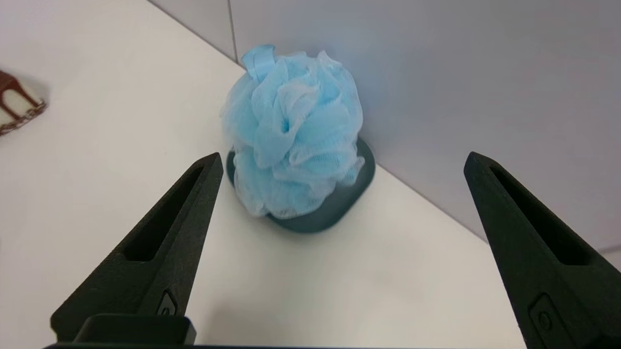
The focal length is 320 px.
> Find out if pixel (133, 59) is farther than 50cm from the camera
[A] Yes
[B] No
[B] No
> I'm trying to tell which is farther from the camera, pixel (78, 306) or pixel (399, 258).
[A] pixel (399, 258)
[B] pixel (78, 306)
[A] pixel (399, 258)
> Which is closer to where the photo was taken from, pixel (82, 60) or pixel (474, 35)?
[A] pixel (82, 60)
[B] pixel (474, 35)
[B] pixel (474, 35)
> Can you tell how far pixel (125, 91) is from the camera?
[A] 8.2cm
[B] 13.7cm
[C] 38.3cm
[D] 22.9cm
[C] 38.3cm
> Length of the straight line joining pixel (82, 60) and pixel (399, 258)?
[A] 43.7cm
[B] 20.0cm
[C] 95.9cm
[A] 43.7cm
> depth of pixel (251, 192)
[A] 17.2cm
[B] 27.0cm
[B] 27.0cm
> How far from pixel (78, 306) is pixel (125, 91)?
[A] 67.3cm
[B] 203.9cm
[C] 117.1cm
[D] 38.7cm
[D] 38.7cm
